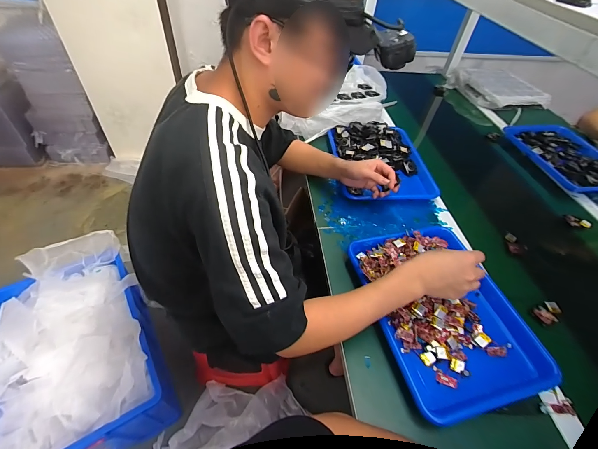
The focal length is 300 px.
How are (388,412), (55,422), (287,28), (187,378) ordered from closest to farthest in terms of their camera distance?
(287,28) < (388,412) < (55,422) < (187,378)

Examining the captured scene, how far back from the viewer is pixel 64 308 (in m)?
0.906

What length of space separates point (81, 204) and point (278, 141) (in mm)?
1332

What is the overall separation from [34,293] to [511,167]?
4.844ft

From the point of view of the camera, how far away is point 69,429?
735 mm

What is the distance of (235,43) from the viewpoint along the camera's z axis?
1.361 ft

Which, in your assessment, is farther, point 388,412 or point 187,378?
point 187,378

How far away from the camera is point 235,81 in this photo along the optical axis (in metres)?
0.443

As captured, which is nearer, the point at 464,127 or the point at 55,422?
the point at 55,422

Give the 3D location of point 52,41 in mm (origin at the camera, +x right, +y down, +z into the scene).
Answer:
(-1087, -806, 1302)

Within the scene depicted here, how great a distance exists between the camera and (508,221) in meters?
1.008

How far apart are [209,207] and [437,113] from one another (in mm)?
1250

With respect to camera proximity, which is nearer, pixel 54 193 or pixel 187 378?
pixel 187 378

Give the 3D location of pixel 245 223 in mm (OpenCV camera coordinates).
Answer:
(-70, -1, 392)

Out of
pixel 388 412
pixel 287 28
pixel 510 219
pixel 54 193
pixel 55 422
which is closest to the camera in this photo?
pixel 287 28

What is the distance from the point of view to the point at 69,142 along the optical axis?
1.616 meters

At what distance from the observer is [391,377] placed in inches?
18.49

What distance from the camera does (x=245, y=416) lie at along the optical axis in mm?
961

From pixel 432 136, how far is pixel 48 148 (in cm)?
198.5

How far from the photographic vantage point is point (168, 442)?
850 millimetres

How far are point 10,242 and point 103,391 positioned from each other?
107.7 cm

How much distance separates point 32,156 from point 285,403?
178.5 centimetres

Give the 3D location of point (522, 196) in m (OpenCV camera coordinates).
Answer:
(0.649, -0.083, 0.863)
